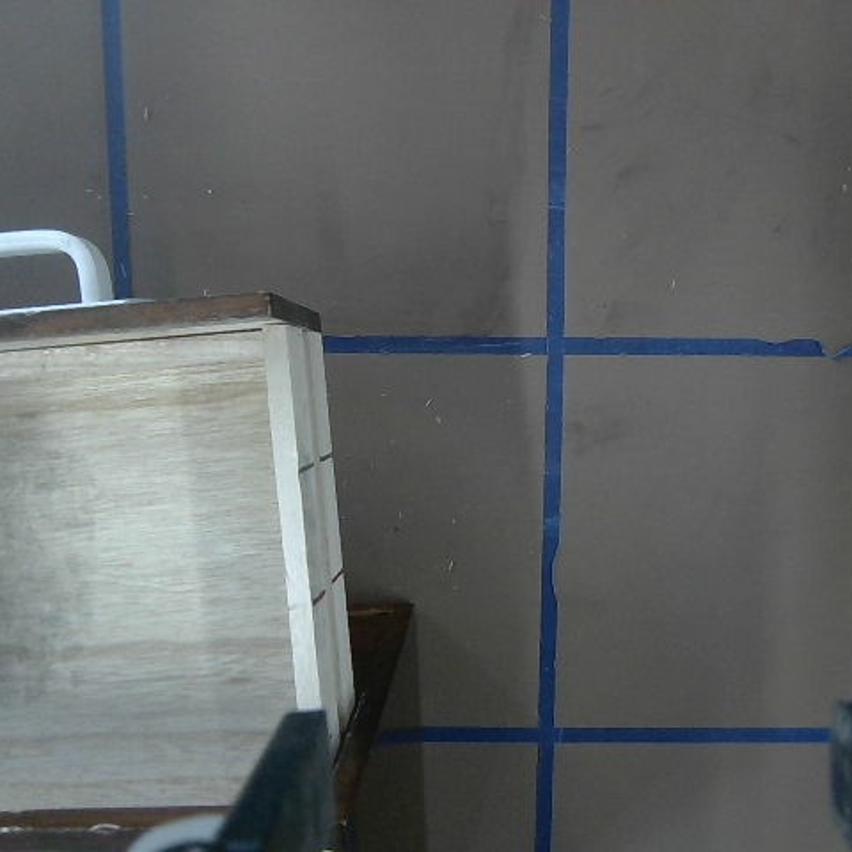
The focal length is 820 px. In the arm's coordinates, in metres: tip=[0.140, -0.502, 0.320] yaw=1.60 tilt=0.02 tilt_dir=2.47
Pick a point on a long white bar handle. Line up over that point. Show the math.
Long white bar handle: pixel (15, 244)
Spot straight below the gripper: (529, 480)
Offset right in the picture: about -0.201 m
Offset up in the picture: about 0.120 m
Picture right, in the arm's axes = (cos(yaw), sin(yaw)) = (cos(1.60), sin(1.60)) = (-0.029, 1.000)
Picture up, in the arm's axes = (-sin(yaw), cos(yaw)) = (-1.000, -0.029)
Move = offset right * picture right + offset up * picture up = -0.201 * (-0.029, 1.000) + 0.120 * (-1.000, -0.029) = (-0.114, -0.204) m
Target = tip + move = (0.140, -0.502) + (-0.114, -0.204) = (0.026, -0.706) m
Distance to move = sqrt((-0.114)^2 + (-0.204)^2) = 0.234 m
Lined up to begin with (within 0.02 m)? 0.234 >= 0.02, so no
